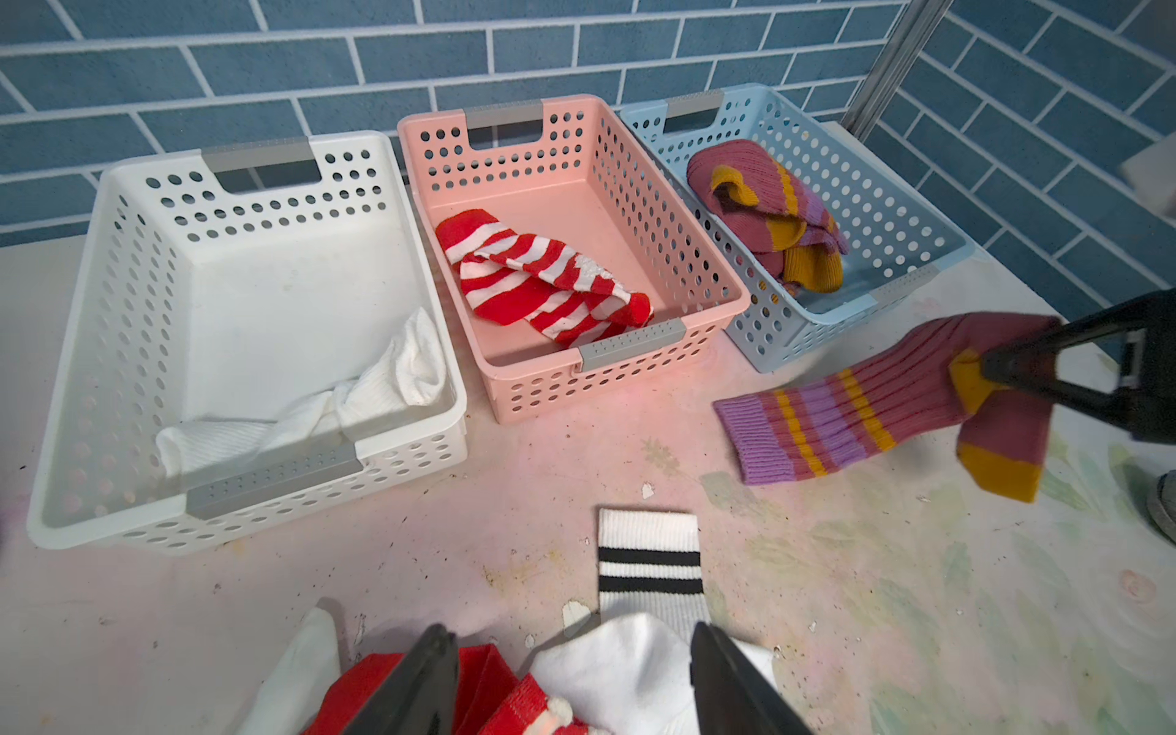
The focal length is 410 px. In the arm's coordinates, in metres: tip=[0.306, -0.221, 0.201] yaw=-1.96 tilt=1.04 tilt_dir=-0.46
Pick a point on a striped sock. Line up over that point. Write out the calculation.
Striped sock: at (651, 562)
Spot straight below the gripper: (539, 656)
Error right in the image ≈ 0.076 m
Error up in the image ≈ 0.053 m
Image right, in the arm's axes = (cos(yaw), sin(yaw)) = (cos(-1.96), sin(-1.96)) = (-0.379, -0.925)
Image up, in the arm's axes = (-sin(yaw), cos(yaw)) = (0.925, -0.379)
Move = error right × image right + error up × image up = 0.076 × (-0.379, -0.925) + 0.053 × (0.925, -0.379) = (0.020, -0.090) m
Target = tip + move = (0.306, -0.221) + (0.020, -0.090) = (0.326, -0.311) m
Length of the move = √(0.020² + (-0.090)²) = 0.092 m
Lined up before moving (within 0.02 m)? 0.092 ≥ 0.02, so no
